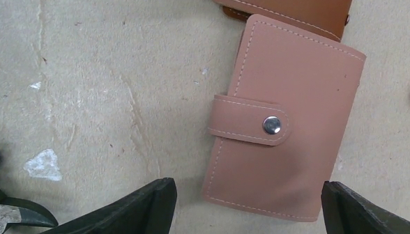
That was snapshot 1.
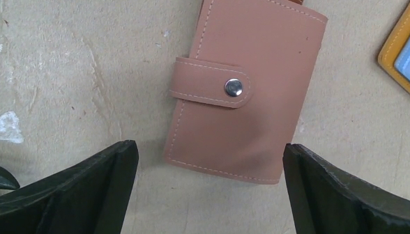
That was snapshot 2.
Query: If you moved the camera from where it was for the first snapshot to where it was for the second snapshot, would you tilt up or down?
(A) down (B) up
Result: A
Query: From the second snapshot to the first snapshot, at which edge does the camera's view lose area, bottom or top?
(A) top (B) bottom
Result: B
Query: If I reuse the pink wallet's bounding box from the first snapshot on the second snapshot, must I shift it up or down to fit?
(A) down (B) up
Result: B
